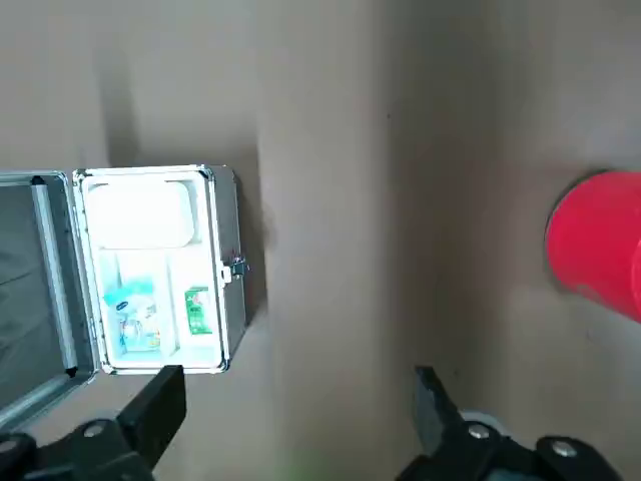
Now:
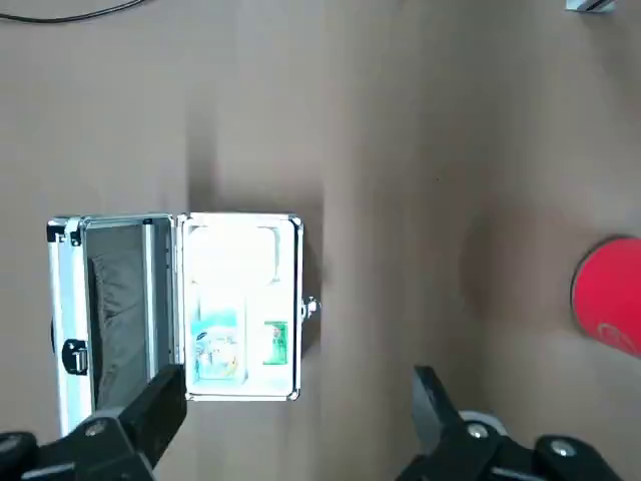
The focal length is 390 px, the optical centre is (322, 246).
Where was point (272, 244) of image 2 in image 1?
[186, 199]
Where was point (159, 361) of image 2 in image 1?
[74, 335]
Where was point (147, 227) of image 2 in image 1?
[38, 188]
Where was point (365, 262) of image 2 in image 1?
[309, 217]
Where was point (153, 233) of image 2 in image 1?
[46, 194]
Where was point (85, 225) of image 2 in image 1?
out of view
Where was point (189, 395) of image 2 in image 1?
[112, 369]
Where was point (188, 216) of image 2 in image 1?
[86, 173]
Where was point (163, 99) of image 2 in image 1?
[64, 39]
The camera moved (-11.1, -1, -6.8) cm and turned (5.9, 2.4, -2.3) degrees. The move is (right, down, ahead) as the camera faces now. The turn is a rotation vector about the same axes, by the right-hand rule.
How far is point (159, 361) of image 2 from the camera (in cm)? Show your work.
Same point in image 1: (74, 335)
Lens distortion: small
Corrected for the turn = (74, 335) rotated by (-5.9, -2.4, 2.3) degrees = (38, 371)
Parallax in x = 38 - 159 = -121 px
Pixels from centre = 38 - 322 = -284 px
Depth = (focal length × move right - pixels from centre × move ahead) / parallax = (390 × (-11.1) - (-284) × (-6.8)) / (-121) = (-4329 - 1931.2) / (-121) = -6260.2 / (-121) = 51.7 cm
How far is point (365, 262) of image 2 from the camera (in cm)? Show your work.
Same point in image 1: (309, 217)
Lens distortion: small
Corrected for the turn = (309, 217) rotated by (-5.9, -2.4, 2.3) degrees = (293, 256)
Parallax in x = 293 - 365 = -72 px
Pixels from centre = 293 - 322 = -29 px
Depth = (focal length × move right - pixels from centre × move ahead) / parallax = (390 × (-11.1) - (-29) × (-6.8)) / (-72) = (-4329 - 197.2) / (-72) = -4526.2 / (-72) = 62.9 cm
